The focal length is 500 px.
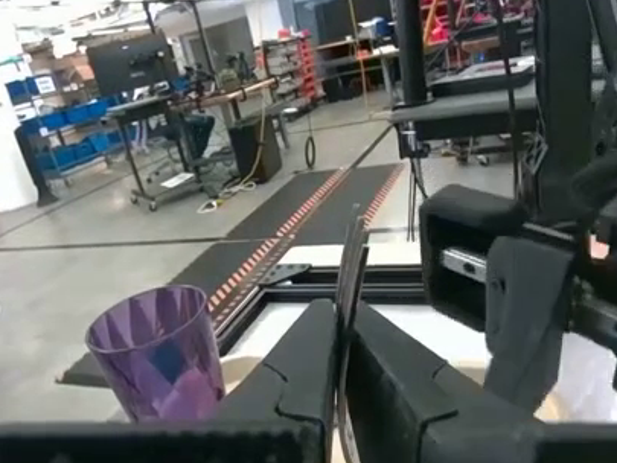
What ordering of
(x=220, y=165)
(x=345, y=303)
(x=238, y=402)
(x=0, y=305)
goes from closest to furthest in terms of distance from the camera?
(x=238, y=402) → (x=345, y=303) → (x=0, y=305) → (x=220, y=165)

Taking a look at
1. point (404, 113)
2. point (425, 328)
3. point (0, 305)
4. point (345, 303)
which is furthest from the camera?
point (0, 305)

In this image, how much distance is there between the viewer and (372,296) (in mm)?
678

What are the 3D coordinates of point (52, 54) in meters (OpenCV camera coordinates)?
(-2.876, -1.992, 5.424)

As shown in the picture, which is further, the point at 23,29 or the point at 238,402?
the point at 23,29

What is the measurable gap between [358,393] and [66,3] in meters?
6.370

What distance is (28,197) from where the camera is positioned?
5409 millimetres

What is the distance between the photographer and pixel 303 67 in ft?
17.683

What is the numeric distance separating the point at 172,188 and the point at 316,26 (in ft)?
7.923

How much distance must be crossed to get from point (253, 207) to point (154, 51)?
1696mm

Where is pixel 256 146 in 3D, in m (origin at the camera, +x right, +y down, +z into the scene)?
(-0.451, -0.728, 4.250)

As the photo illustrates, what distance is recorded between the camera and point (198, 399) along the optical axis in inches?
13.84

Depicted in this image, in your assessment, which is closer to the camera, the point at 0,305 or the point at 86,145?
the point at 0,305

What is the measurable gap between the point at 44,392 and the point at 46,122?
412.7 centimetres

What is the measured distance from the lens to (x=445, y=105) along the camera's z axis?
934 mm

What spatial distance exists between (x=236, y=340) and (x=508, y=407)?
1.958ft

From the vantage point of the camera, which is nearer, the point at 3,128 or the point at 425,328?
the point at 425,328

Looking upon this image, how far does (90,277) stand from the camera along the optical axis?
10.678ft

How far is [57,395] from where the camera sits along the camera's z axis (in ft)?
6.788

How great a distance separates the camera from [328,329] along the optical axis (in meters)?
0.088

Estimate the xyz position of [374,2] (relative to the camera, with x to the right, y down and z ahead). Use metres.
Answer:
(0.700, -2.471, 5.334)

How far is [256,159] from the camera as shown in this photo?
4257 millimetres

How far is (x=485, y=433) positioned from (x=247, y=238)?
318.6 centimetres
